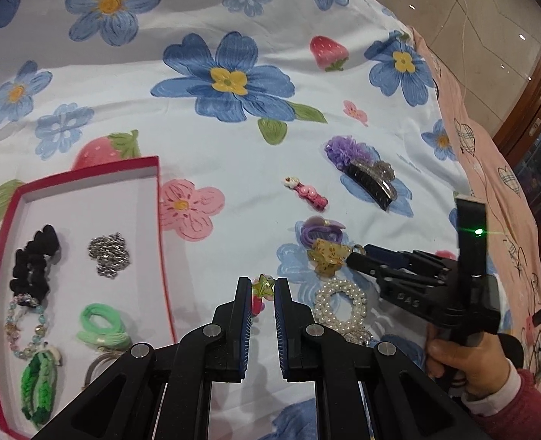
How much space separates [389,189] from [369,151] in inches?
3.38

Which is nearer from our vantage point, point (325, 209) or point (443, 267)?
point (443, 267)

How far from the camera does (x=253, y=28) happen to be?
0.383 metres

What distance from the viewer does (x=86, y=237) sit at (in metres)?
0.186

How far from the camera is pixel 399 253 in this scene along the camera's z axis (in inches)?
9.61

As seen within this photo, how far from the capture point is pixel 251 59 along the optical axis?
424 millimetres

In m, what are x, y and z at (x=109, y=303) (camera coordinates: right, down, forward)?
(-0.138, 0.071, 0.159)

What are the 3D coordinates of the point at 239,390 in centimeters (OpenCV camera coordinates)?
(-2.2, 13.1, 14.5)

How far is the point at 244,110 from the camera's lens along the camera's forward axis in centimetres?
36.8

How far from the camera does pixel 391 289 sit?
0.176 meters

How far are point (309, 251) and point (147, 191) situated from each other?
188 mm

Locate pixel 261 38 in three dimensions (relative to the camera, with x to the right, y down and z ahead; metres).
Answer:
(-0.015, -0.398, 0.405)

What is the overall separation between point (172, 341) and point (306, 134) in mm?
357

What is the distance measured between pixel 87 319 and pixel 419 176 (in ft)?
2.019

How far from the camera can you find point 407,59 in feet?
1.627

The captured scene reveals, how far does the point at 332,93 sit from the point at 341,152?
0.844 feet

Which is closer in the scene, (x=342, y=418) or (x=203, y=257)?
(x=342, y=418)

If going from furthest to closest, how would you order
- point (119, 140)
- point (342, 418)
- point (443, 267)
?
point (119, 140), point (443, 267), point (342, 418)

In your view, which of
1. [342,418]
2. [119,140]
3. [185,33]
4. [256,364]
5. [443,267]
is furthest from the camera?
[185,33]

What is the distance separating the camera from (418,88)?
51.7 centimetres

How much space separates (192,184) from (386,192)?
0.269 metres

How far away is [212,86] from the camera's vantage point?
374 millimetres

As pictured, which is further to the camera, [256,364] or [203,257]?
[203,257]
